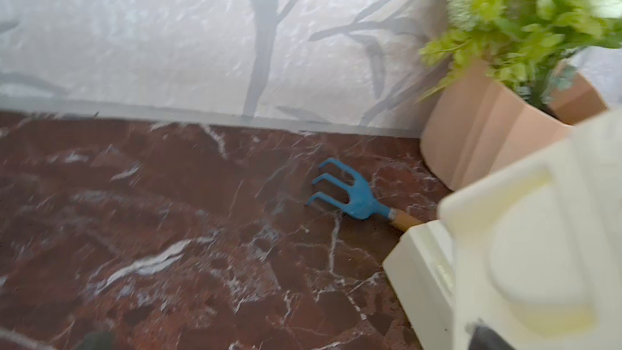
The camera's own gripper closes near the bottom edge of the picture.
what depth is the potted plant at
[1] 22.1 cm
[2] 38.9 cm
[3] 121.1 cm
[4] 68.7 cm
2
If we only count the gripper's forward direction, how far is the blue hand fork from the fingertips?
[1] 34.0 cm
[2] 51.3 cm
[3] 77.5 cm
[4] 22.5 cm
1
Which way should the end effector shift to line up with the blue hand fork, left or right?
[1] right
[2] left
1
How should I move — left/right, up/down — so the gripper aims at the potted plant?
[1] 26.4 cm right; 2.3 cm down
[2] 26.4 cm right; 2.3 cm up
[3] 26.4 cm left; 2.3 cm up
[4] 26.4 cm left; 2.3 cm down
2
